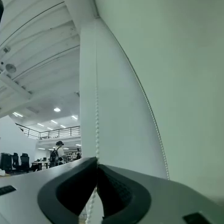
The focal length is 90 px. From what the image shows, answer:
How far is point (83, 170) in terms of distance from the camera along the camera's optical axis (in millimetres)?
74

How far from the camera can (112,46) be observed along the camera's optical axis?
1.406 ft

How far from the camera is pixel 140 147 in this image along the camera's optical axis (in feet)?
0.747

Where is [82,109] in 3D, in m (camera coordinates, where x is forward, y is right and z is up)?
(0.293, -0.097, 0.009)

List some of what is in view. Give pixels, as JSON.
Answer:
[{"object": "bead chain", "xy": [97, 101]}]

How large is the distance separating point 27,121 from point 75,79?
3603 mm

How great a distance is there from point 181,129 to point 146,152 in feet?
0.350

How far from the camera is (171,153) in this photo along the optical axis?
20.5cm

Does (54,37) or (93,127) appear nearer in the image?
(93,127)

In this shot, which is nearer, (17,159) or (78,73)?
(78,73)

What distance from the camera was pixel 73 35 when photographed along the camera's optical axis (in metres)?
1.076

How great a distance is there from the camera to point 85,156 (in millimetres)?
230

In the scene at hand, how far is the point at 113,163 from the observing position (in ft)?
0.713

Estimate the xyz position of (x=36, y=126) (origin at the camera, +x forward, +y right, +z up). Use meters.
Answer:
(3.426, -3.496, -0.676)

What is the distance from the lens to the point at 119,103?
0.289 metres

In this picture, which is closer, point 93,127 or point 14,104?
point 93,127

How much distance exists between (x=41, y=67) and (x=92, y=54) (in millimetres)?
1618

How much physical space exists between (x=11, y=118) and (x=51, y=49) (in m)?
4.531
